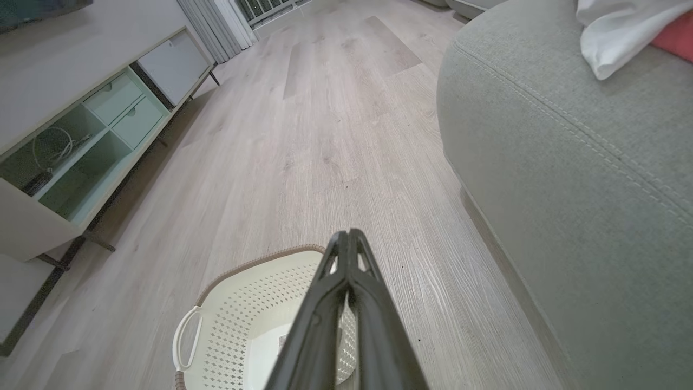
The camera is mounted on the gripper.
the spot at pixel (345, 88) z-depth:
1.382 m.
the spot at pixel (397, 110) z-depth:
1.032 m.
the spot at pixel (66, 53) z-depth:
1.496 m.
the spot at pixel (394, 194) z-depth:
0.743 m.
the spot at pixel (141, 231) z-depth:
1.191 m.
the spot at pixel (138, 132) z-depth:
1.462 m.
